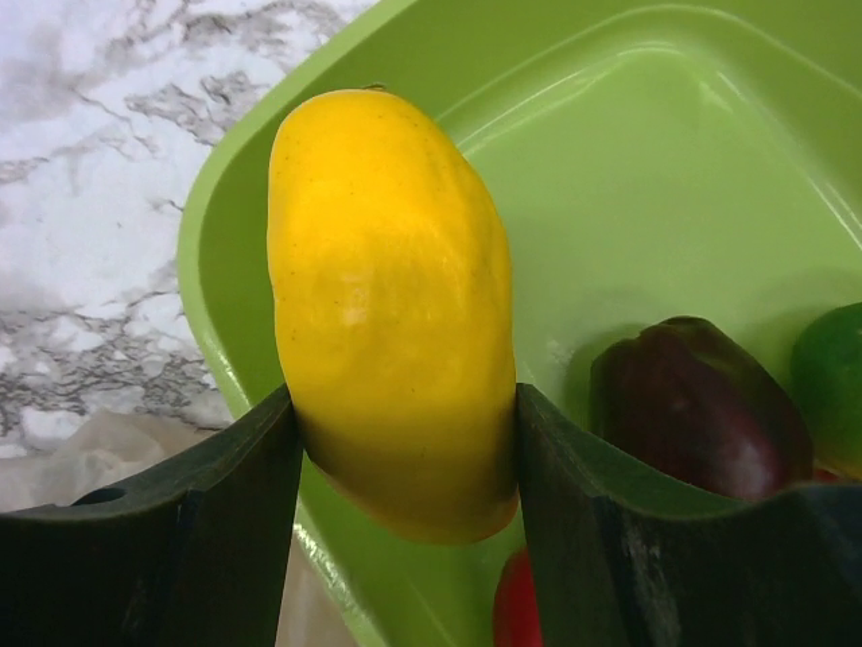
In a left-right mirrored copy of the photo, which side of the green fruit at column 835, row 363 is the yellow fake fruit at column 391, row 310 on, left or right?
right
If the green fruit at column 835, row 363 and the yellow fake fruit at column 391, row 310 traded places, would the yellow fake fruit at column 391, row 310 end up to the left or right of the green fruit at column 835, row 363?
right
If the camera faces along -z, as in OpenGL, which would have the larger z coordinate, the dark plum at column 692, row 405 or the yellow fake fruit at column 391, row 310?
the yellow fake fruit
Pushed sideways the short way to the frame's border, which border does the dark plum at column 692, row 405 hit, right or left?
right
Which side border of the image, left or right, has more space between it and the lime-green tray at column 647, row 162?
left
